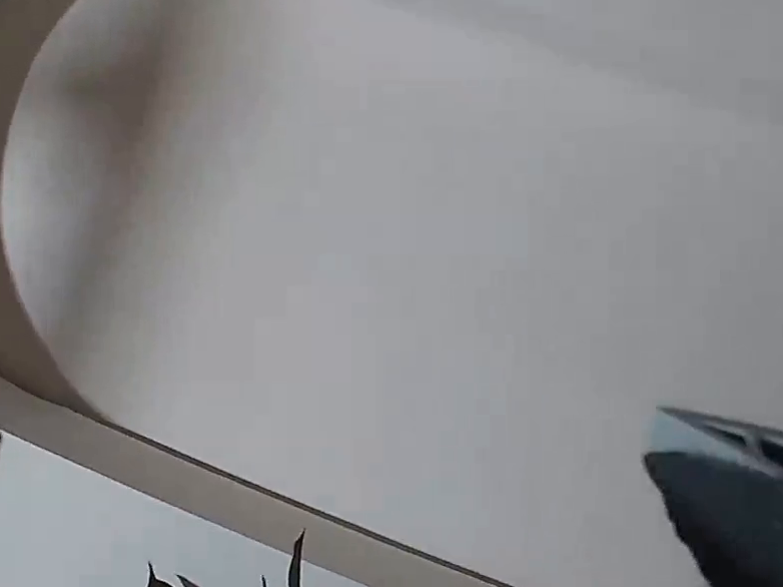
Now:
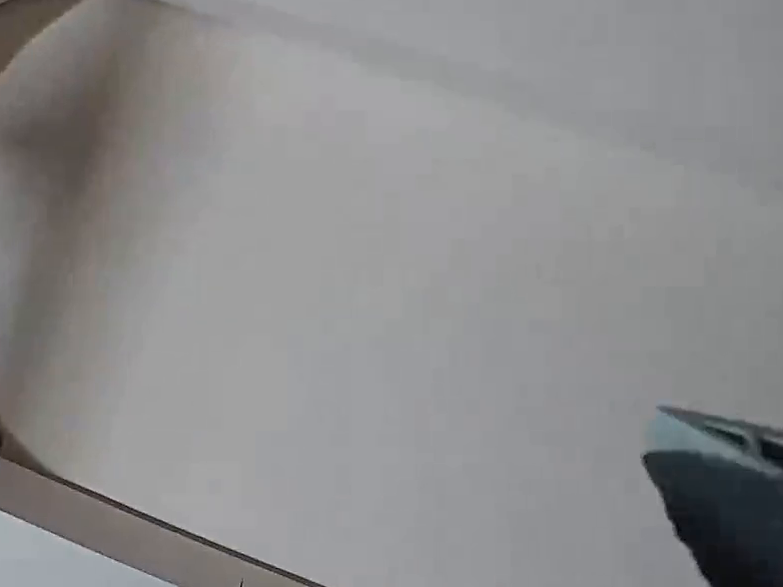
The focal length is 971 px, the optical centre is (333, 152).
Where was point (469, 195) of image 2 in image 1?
[529, 146]
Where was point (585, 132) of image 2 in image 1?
[648, 82]
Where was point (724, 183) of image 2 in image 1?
out of view
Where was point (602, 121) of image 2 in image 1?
[666, 70]
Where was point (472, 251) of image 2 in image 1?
[531, 203]
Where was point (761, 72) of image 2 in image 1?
out of view
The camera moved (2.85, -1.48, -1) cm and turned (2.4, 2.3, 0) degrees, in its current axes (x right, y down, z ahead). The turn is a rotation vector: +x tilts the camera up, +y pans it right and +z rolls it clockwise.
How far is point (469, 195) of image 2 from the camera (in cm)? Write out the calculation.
Match in image 1: (529, 146)
Lens distortion: small
Without the rotation = (529, 146) rotated by (-2.4, -2.3, 0) degrees = (489, 187)
Parallax in x = 489 − 469 = 20 px
Pixels from centre = 489 − 333 = 156 px
Depth = (focal length × move right − pixels from centre × move ahead) ÷ parallax = (971 × 2.85 − 156 × (-1)) ÷ 20 = (2767.35 − (-156)) ÷ 20 = 2923.35 ÷ 20 = 146.2 cm
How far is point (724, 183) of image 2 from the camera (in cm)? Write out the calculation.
Match in image 1: out of view, so can't triangulate
Depth by eye ≈ 142.5 cm
